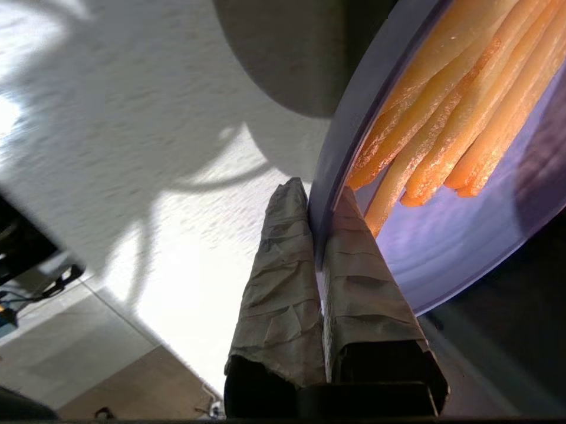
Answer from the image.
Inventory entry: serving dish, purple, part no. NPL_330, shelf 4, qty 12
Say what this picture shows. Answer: A gripper with two tape-wrapped fingers is at the rim of a purple dish holding orange-yellow, fry-like sticks, above a pale, brightly lit surface.
What's the depth to the point at (517, 161), in centimetres? Digits only. Answer: 21
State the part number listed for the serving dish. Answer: NPL_330
The point at (500, 78) and the point at (520, 404): which is further from the camera? Answer: point at (520, 404)
Estimate the distance from the camera to the fries at (463, 118). Measure in centimetres. Digits only. Answer: 15
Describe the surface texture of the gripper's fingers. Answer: Wrinkled, like crumpled tape
For this image, determine the depth of the plate at (487, 235). Measure in centimetres. Digits only. Answer: 23
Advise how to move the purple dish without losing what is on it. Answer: Grip it firmly by the rim and keep it level so the food doesn't slide off.
